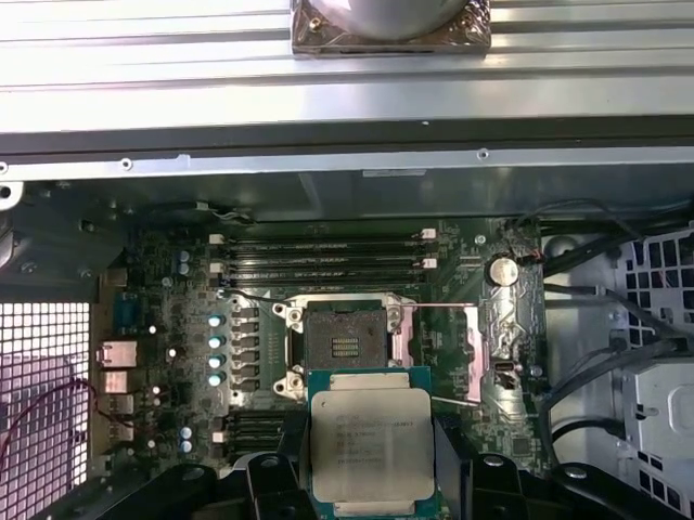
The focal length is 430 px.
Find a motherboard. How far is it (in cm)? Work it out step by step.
Position in the image: (234, 311)
Endpoints: (102, 349), (544, 345)
Apparent size = sqrt((544 - 102)**2 + (349 - 345)**2) = 442 px
True size ~ 30.0 cm
Depth = focal length * true size / apparent size = 430 * 30.0 / 442 = 29.2 cm
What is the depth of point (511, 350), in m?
0.304
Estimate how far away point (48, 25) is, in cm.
34.7
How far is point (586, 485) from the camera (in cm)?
10.0
